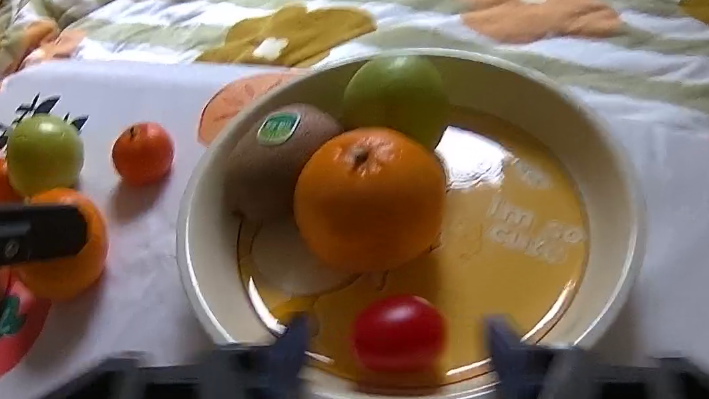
**Question:** Ignore everything else; how wide is the red cherry tomato at (x=399, y=335), in inches?
**Answer:** approx. 1.3 inches

**Question:** Which is at less depth: the cream oval bowl at (x=495, y=88) or the red cherry tomato at (x=399, y=335)?
**Answer:** the red cherry tomato

**Question:** Judging from the image, how far is the red cherry tomato at (x=399, y=335) from the kiwi at (x=262, y=169), in inches?
**Answer:** approx. 3.8 inches

